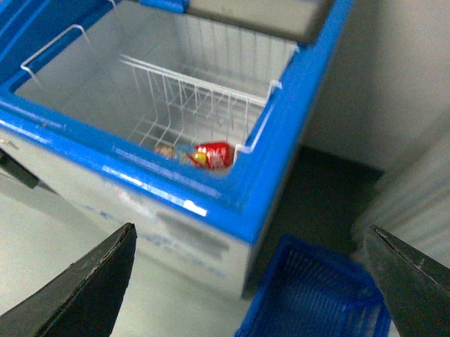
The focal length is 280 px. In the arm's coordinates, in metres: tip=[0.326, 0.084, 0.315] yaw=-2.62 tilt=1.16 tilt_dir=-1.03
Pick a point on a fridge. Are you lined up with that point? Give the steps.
Fridge: at (141, 176)
Going straight down, the gripper lands at: (239, 316)
Offset right in the image ≈ -0.109 m
Offset up in the image ≈ 0.140 m
Image right, in the arm's axes = (cos(yaw), sin(yaw)) = (cos(-2.62), sin(-2.62)) = (-0.867, -0.498)
Image up, in the arm's axes = (-sin(yaw), cos(yaw)) = (0.498, -0.867)
Move = offset right · image right + offset up · image up = -0.109 · (-0.867, -0.498) + 0.140 · (0.498, -0.867) = (0.164, -0.067) m
New position = tip + move = (0.326, 0.084) + (0.164, -0.067) = (0.490, 0.017) m
Length of the move = √(0.164² + (-0.067)²) = 0.177 m
Lined up (within 0.02 m)? 0.177 ≥ 0.02, so no
